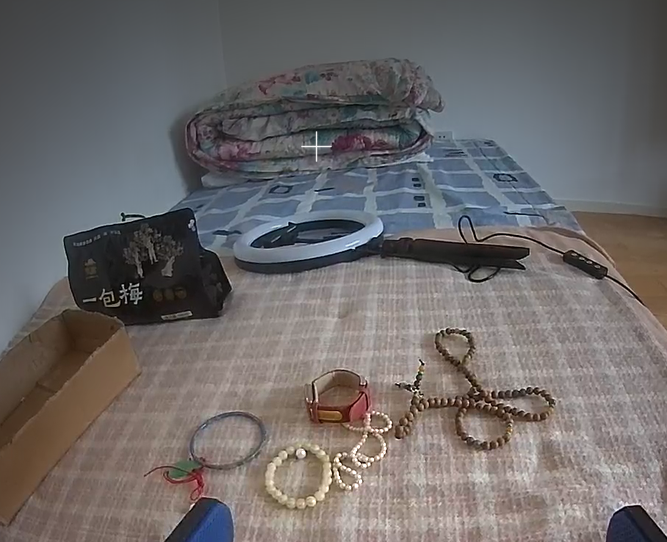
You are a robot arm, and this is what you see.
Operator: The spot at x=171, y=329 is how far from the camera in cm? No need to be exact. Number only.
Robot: 57
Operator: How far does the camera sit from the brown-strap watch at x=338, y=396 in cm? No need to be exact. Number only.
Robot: 40
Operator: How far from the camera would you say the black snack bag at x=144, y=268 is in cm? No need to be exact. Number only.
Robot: 58
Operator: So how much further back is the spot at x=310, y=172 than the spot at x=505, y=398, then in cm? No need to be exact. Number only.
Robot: 97
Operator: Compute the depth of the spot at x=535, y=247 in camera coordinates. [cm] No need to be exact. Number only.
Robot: 64
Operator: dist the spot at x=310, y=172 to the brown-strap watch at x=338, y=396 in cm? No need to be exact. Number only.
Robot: 102
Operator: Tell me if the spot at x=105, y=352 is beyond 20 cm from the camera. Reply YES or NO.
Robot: YES
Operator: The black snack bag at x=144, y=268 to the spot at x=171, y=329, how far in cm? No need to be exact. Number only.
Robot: 9
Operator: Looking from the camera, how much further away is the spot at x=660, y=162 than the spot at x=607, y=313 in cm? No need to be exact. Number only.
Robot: 109
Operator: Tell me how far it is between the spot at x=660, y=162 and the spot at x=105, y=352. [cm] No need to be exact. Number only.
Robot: 205
